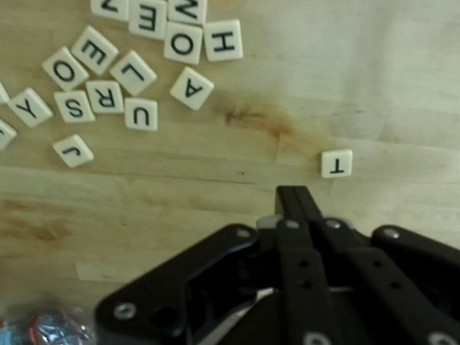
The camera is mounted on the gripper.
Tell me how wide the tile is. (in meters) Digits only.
0.02
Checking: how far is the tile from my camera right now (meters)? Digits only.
0.20
